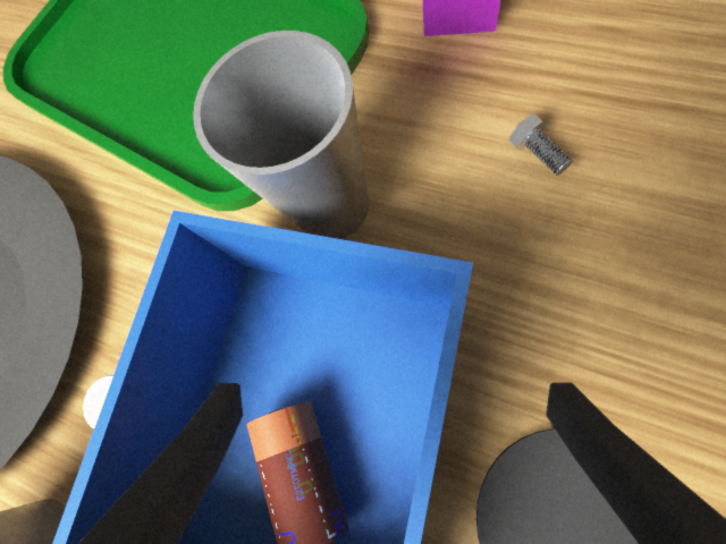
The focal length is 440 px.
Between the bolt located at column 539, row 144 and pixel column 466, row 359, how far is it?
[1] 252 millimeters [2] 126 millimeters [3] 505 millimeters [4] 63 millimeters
[2]
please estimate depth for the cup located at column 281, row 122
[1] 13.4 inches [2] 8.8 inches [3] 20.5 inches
[2]
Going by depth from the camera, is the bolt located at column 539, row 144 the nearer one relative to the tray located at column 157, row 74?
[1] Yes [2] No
[1]
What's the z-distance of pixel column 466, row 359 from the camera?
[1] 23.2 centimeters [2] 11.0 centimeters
[1]
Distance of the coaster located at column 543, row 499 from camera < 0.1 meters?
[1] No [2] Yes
[1]
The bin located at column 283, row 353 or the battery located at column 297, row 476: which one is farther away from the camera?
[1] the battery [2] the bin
[2]
